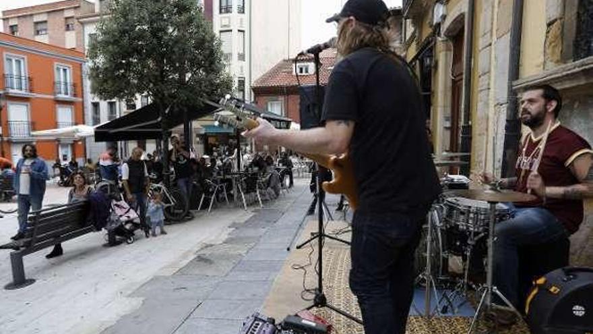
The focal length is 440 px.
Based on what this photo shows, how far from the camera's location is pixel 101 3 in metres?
33.7

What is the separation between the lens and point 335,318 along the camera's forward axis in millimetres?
3279

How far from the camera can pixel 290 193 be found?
13000 mm

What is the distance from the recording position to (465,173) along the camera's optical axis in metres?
5.71

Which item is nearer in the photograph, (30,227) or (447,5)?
(30,227)

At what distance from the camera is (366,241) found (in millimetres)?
1792

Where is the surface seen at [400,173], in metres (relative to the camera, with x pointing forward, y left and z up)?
(1.76, -0.41, -0.02)

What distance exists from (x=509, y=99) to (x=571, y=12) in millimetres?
922

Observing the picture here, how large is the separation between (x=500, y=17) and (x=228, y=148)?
75.6ft

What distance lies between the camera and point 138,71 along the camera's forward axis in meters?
8.78

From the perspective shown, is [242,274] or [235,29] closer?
[242,274]

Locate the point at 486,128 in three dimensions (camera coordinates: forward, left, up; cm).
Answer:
(501, -215, 43)

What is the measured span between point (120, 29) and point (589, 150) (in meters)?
8.14

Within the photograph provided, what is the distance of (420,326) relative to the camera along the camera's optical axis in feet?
10.1

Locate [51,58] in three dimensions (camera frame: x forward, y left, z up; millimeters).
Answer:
(27953, 15451, 6843)

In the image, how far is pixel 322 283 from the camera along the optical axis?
3.99 meters

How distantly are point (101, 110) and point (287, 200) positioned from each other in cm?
2675

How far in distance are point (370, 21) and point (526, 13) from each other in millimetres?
3120

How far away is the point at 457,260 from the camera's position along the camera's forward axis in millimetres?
4246

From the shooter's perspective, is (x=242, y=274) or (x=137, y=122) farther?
(x=137, y=122)

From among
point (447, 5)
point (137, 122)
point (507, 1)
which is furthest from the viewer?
point (137, 122)

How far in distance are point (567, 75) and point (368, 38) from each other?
1.87 metres

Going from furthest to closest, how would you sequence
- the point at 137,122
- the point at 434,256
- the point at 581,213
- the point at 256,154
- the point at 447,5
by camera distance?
the point at 256,154
the point at 137,122
the point at 447,5
the point at 434,256
the point at 581,213
